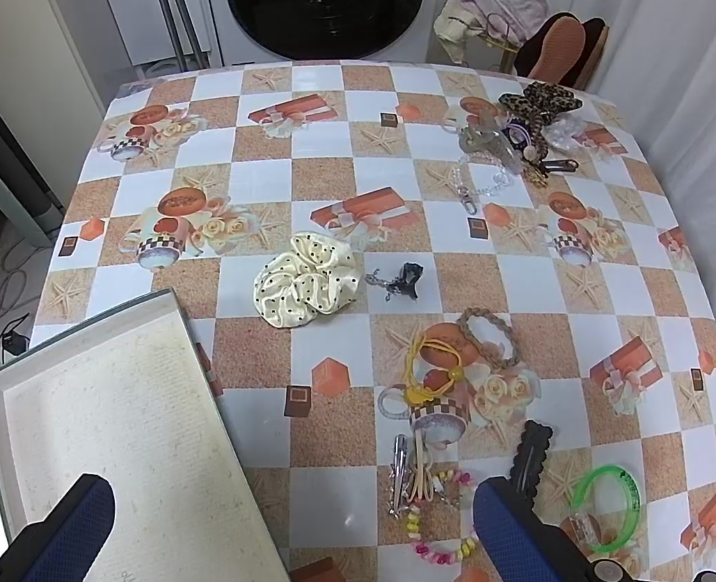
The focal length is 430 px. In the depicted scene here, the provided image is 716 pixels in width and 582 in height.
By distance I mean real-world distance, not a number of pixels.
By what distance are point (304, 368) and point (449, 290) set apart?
151 millimetres

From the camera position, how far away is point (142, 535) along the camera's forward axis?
0.847ft

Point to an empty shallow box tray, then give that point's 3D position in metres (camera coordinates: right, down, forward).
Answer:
(121,436), at (-0.191, 0.115, 0.296)

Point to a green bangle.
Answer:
(607, 509)

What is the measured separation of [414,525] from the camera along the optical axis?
11.22 inches

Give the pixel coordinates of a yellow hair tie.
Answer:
[431,367]

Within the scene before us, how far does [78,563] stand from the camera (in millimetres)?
68

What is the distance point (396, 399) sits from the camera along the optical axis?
33.7 centimetres

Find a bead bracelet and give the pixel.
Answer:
[439, 540]

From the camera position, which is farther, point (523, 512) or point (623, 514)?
point (623, 514)

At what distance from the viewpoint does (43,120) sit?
78.6 cm

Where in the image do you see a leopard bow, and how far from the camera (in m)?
[536,102], 0.517 m

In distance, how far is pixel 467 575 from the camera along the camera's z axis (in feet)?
0.892

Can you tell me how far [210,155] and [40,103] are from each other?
70.0 centimetres

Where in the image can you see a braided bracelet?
(488, 334)

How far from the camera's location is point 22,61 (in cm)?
62.8

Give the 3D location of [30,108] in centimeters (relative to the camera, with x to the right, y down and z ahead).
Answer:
(-74.9, -48.1, 74.3)

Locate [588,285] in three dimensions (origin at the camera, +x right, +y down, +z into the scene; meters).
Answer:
(0.246, -0.014, 0.412)

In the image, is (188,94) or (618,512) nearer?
(618,512)

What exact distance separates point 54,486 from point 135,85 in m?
0.552

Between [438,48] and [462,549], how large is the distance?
1240 mm

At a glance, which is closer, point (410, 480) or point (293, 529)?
point (293, 529)

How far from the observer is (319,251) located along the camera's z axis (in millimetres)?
363
